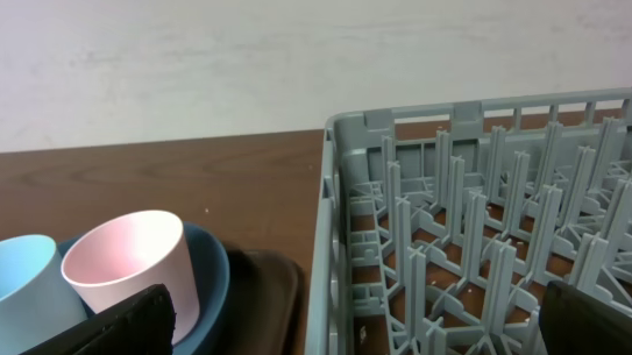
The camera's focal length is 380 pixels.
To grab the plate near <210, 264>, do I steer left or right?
left
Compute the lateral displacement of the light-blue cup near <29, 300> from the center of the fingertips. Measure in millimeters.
196 millimeters to the left
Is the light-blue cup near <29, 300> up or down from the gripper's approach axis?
down
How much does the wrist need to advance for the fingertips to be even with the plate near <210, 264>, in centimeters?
18 centimeters
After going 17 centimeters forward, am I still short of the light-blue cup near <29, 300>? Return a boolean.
false
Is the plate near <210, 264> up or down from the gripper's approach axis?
down
